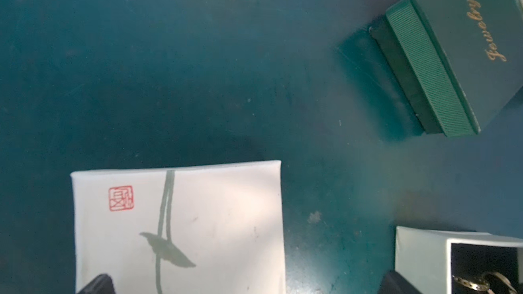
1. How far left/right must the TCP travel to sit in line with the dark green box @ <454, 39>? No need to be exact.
right: 12cm
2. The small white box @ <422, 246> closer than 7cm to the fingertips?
no
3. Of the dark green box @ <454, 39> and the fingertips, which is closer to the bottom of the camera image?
the fingertips
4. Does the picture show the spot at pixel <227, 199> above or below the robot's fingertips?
above
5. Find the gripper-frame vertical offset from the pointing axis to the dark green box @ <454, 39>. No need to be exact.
up: 6cm
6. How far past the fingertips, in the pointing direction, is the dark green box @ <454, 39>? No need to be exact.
9cm
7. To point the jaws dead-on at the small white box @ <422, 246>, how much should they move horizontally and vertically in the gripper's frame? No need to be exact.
right: 10cm and down: 4cm
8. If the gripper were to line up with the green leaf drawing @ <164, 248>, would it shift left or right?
left
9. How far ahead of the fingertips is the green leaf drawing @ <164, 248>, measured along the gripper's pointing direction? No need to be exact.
1cm
